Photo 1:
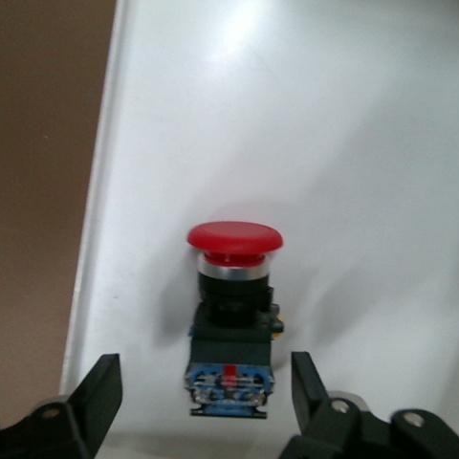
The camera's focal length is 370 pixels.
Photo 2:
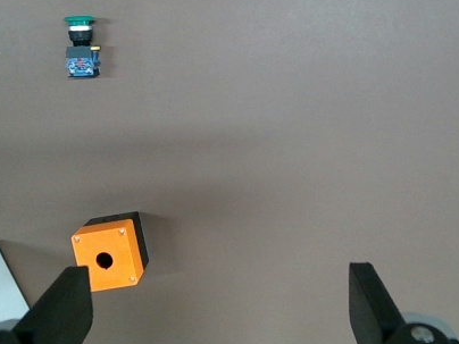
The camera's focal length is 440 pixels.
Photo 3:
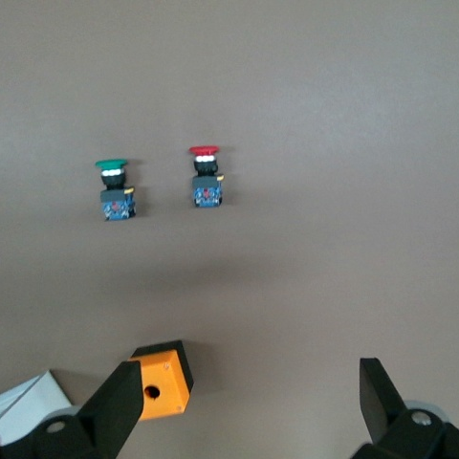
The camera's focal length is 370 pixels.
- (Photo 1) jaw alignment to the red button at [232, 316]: 1 cm right, 3 cm up
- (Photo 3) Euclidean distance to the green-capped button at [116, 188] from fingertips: 40 cm
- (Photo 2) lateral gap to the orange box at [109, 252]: 16 cm left
